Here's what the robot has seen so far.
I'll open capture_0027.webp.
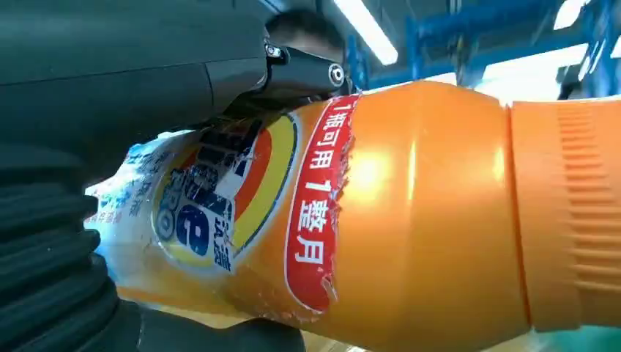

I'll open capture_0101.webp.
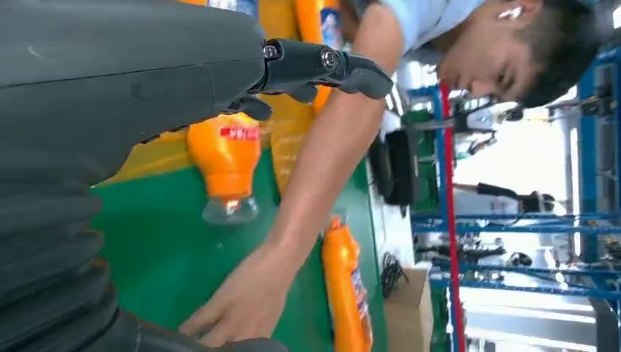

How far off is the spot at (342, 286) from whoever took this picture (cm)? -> 50.5 cm
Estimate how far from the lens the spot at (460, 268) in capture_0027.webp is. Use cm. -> 7.3 cm
